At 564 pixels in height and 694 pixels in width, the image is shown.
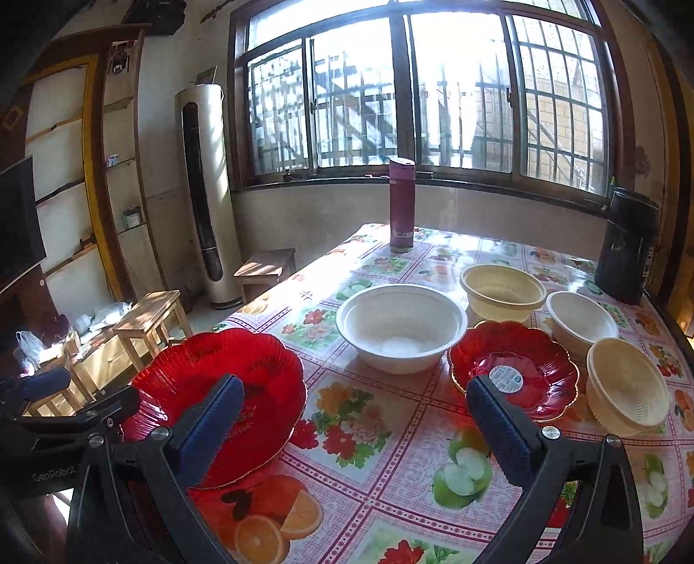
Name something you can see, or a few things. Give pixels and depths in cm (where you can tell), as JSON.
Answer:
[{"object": "black jug", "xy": [624, 252]}, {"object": "cream ribbed bowl", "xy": [629, 386]}, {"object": "big white bowl", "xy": [401, 326], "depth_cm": 36.1}, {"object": "small white bowl", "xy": [581, 321], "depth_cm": 30.8}, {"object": "yellow bowl", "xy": [503, 290], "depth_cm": 42.3}, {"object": "fruit-print table", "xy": [381, 455], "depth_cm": 20.5}]

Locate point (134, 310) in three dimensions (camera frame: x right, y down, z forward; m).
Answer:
(-1.128, 0.063, 1.030)

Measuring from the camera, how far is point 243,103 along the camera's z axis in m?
1.589

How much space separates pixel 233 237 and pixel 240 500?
1.990 m

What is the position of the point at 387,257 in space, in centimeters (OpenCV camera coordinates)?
(7.8, -9.5, 61.3)

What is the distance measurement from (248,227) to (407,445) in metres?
2.118

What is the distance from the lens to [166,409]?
0.224 m

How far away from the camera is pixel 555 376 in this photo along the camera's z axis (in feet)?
0.775

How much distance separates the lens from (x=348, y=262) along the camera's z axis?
22.68 inches

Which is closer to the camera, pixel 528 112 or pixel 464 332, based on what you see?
pixel 464 332

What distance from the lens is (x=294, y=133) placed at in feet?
5.250

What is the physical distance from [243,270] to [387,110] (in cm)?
125.3

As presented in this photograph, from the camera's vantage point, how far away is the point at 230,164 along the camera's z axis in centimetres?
177.4

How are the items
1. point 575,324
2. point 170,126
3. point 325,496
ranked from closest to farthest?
point 325,496 → point 575,324 → point 170,126

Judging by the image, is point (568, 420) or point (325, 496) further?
point (568, 420)

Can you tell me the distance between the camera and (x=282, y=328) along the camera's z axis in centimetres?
38.7

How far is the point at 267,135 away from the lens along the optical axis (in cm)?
170.2

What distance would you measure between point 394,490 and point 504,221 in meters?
1.356
